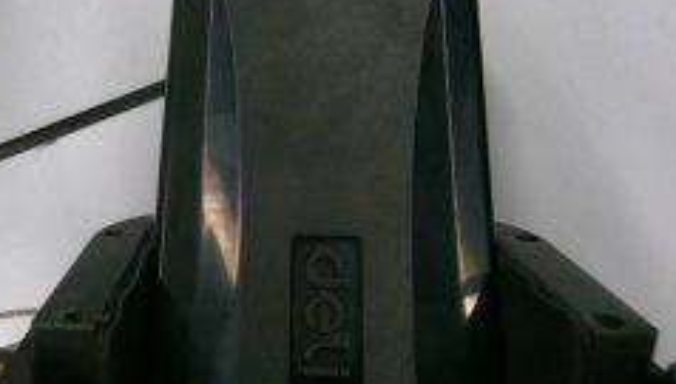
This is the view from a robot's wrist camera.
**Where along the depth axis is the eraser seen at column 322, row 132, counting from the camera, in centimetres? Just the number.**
8.3

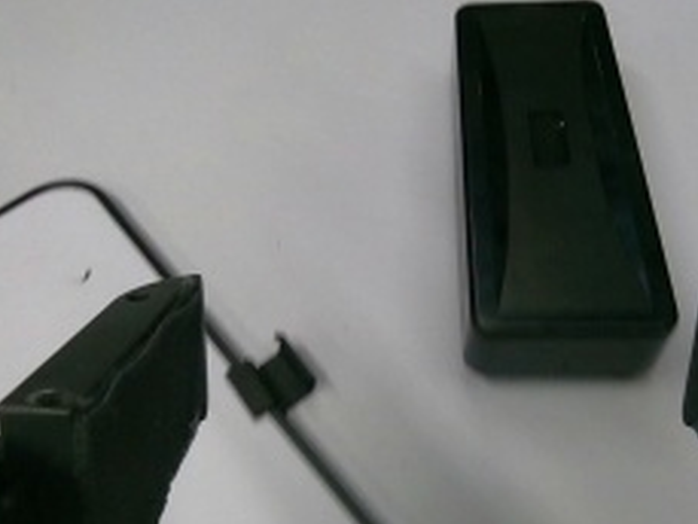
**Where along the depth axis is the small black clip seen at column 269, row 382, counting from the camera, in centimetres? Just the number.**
17.8

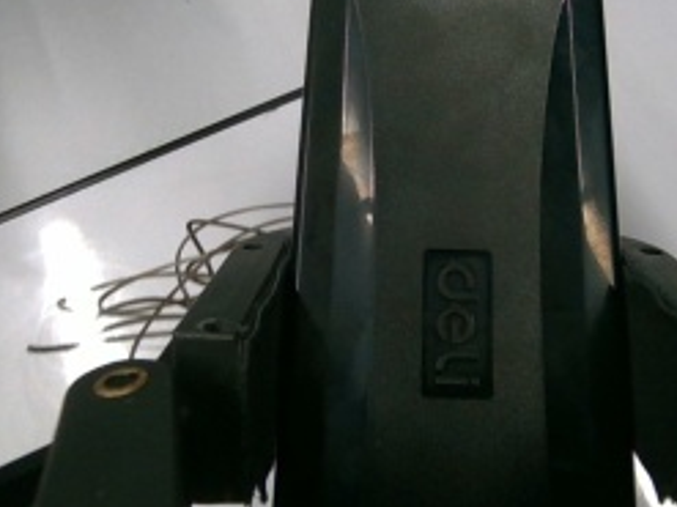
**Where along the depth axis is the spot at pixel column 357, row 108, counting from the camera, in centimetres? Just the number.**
8.2

